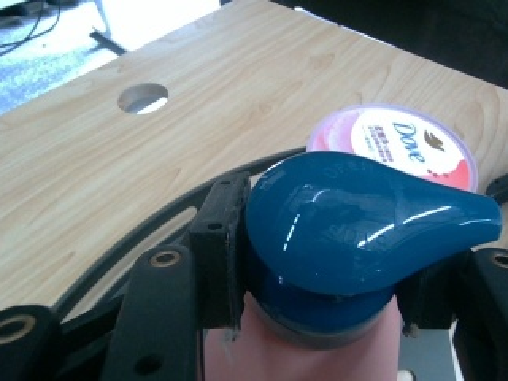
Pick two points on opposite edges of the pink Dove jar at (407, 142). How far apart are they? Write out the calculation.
Real span ≈ 9.0 cm
Opposite edges: (323, 121), (472, 158)
Apparent span = √((472 - 323)² + (158 - 121)²) = 154 px
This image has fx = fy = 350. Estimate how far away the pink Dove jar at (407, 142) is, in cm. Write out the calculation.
Distance from the camera = focal length · real span / apparent span = 350 · 9.0 / 154 = 20.5 cm
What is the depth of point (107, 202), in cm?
26.6
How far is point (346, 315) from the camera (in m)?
0.083
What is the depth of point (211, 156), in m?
0.297
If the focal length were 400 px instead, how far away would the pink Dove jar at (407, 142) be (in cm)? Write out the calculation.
Distance from the camera = focal length · real span / apparent span = 400 · 9.0 / 154 = 23.4 cm
